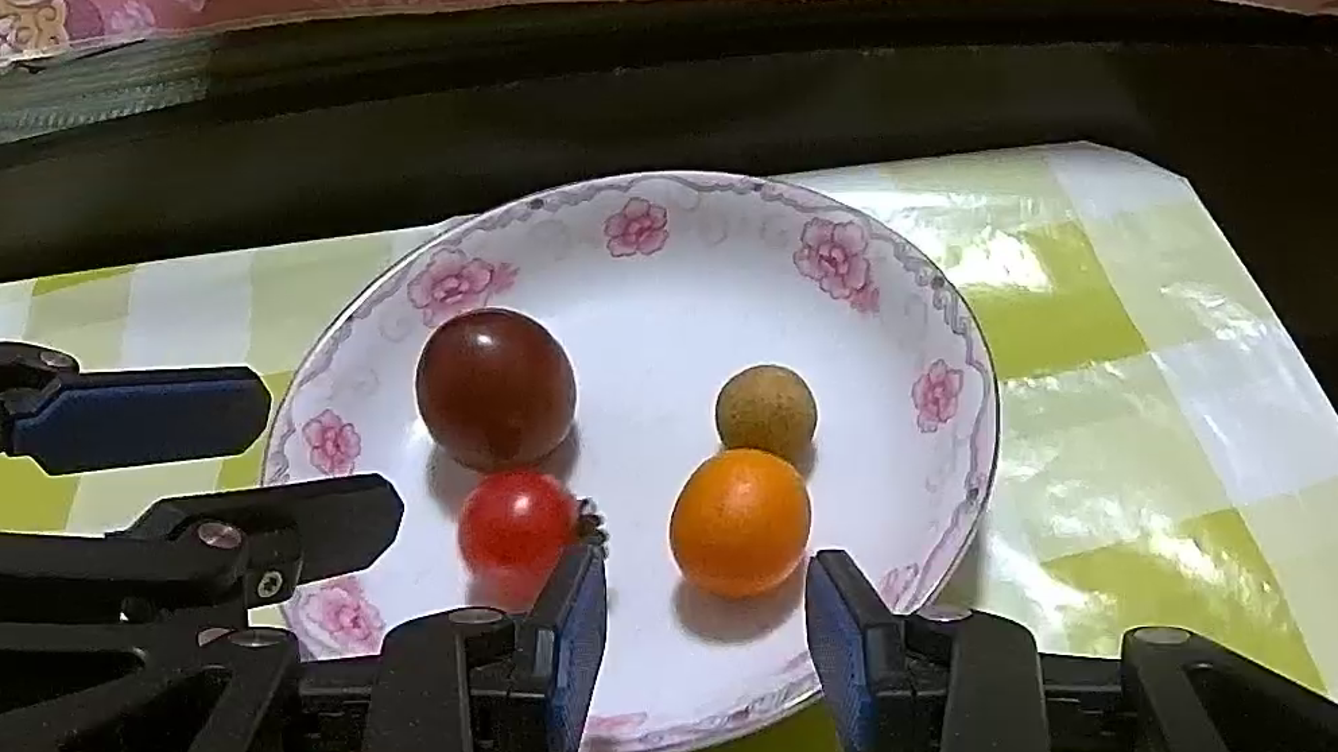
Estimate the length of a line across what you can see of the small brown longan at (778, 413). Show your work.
Physical size: about 2.5 cm
Endpoints: (719, 397), (817, 425)
Apparent size = sqrt((817 - 719)^2 + (425 - 397)^2) = 102 px
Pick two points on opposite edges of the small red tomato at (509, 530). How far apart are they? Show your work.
Physical size: about 2.7 cm
Endpoints: (477, 571), (552, 479)
Apparent size = sqrt((552 - 477)^2 + (571 - 479)^2) = 119 px
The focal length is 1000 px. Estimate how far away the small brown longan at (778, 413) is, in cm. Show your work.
Depth = focal length * physical size / apparent size = 1000 * 2.5 / 102 = 24.5 cm
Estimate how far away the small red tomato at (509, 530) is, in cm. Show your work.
Depth = focal length * physical size / apparent size = 1000 * 2.7 / 119 = 22.7 cm
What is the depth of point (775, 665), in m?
0.205
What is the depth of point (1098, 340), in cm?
27.3
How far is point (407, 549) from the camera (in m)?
0.242
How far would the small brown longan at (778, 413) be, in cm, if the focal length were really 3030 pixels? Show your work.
Depth = focal length * physical size / apparent size = 3030 * 2.5 / 102 = 74.3 cm
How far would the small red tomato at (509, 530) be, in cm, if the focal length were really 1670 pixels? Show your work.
Depth = focal length * physical size / apparent size = 1670 * 2.7 / 119 = 37.9 cm
